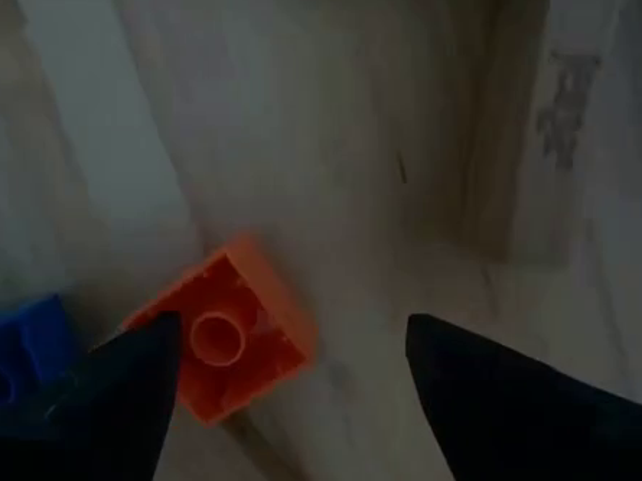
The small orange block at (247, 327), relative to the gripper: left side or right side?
left
